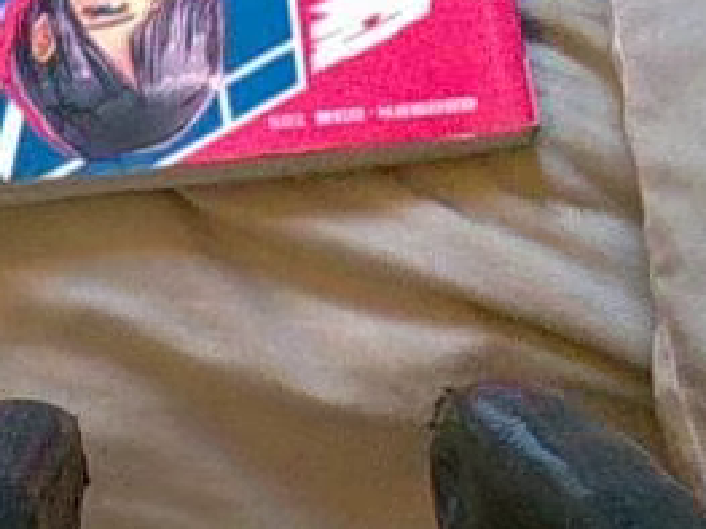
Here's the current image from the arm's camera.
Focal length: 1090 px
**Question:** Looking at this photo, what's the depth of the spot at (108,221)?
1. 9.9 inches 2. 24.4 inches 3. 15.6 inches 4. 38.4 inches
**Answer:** 1

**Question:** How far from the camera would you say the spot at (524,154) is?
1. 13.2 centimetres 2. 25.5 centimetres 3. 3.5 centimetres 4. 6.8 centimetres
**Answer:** 2

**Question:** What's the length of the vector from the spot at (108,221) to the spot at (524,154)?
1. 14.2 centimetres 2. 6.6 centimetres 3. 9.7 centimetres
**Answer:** 3

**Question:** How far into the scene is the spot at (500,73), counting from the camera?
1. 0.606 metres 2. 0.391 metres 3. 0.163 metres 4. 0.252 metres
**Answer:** 4

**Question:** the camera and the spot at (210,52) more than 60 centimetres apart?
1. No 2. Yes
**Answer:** 1

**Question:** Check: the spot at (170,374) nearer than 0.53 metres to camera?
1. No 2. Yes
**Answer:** 2

